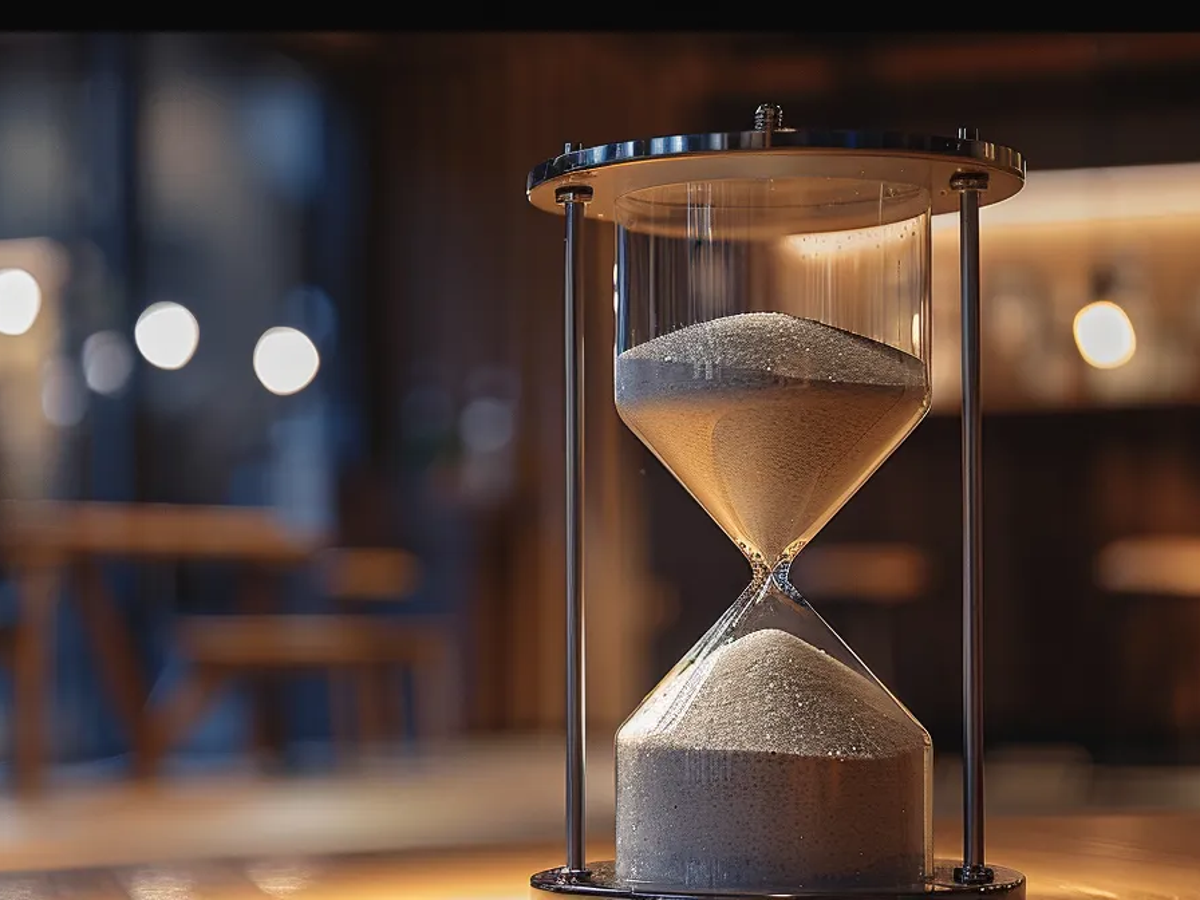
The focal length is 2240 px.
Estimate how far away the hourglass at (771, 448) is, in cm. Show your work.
Endpoints: (776, 104), (776, 899)
True size ≈ 32.3 cm
Size in pixels = 899 - 104 = 795 px
Depth = focal length · true size / size in pixels = 2240 · 32.3 / 795 = 91.0 cm
